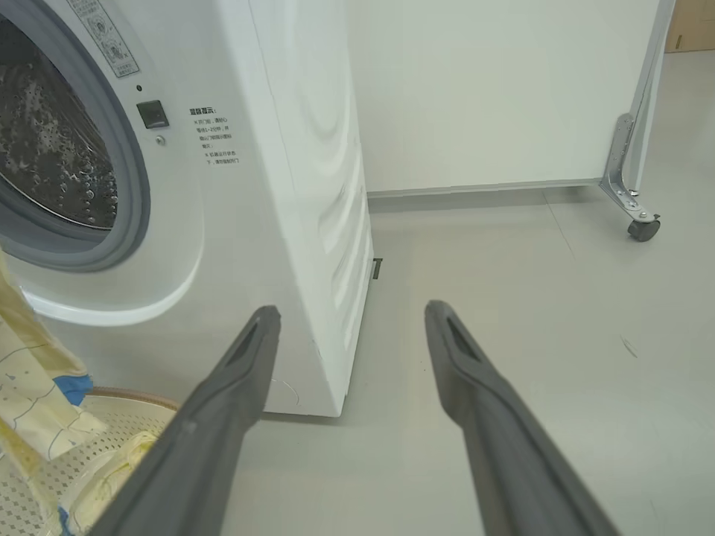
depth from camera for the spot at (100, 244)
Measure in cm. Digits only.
41.6
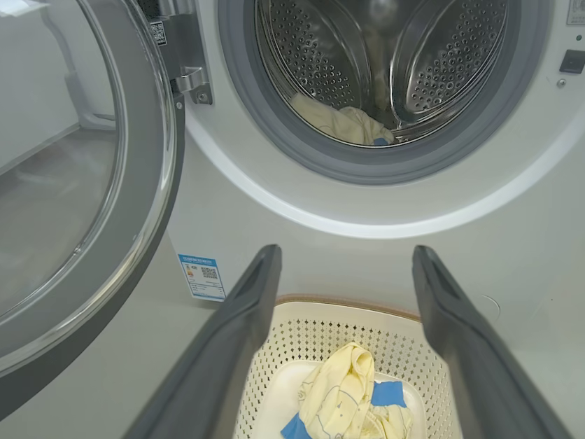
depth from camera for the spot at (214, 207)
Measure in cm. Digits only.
49.6
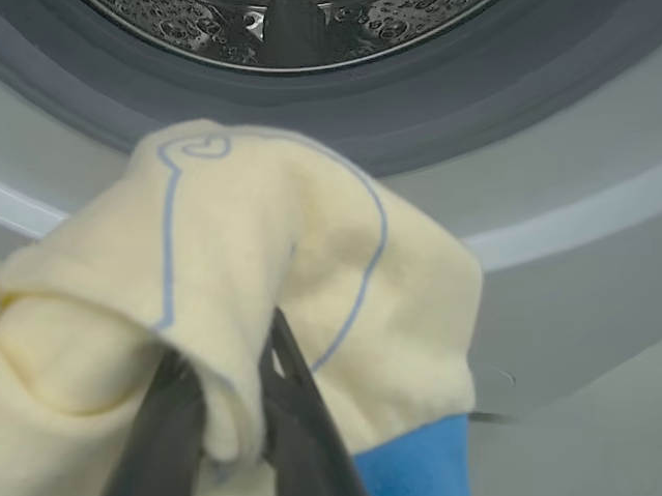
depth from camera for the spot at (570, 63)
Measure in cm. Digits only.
22.0
